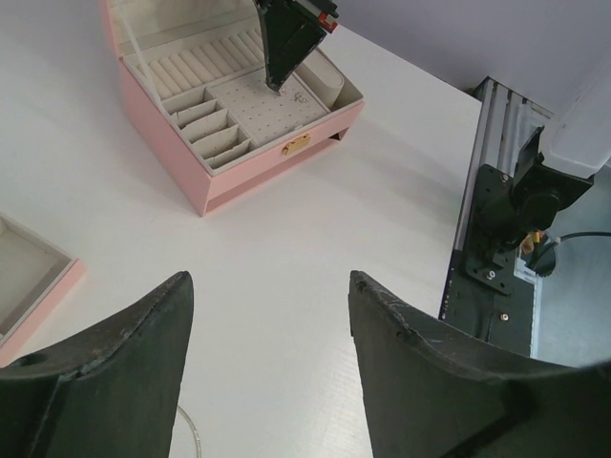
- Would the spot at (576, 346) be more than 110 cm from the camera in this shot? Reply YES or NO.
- NO
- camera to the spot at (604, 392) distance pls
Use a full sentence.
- The distance from the camera to the spot at (604, 392) is 4.0 cm.
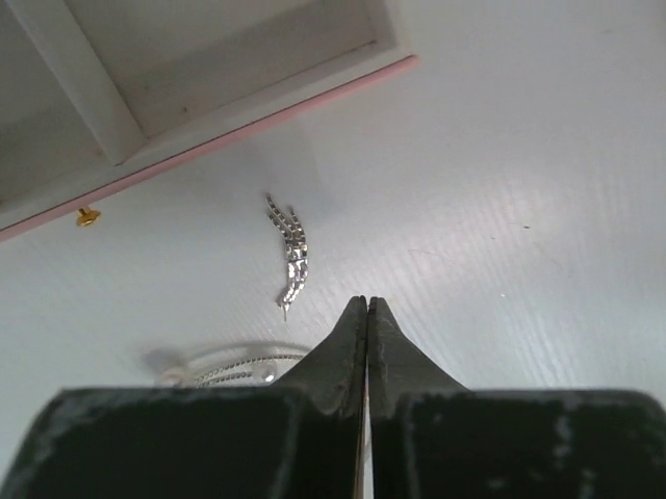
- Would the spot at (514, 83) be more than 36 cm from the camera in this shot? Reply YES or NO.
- NO
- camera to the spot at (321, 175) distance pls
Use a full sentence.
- The distance from the camera to the spot at (321, 175) is 16.5 cm.
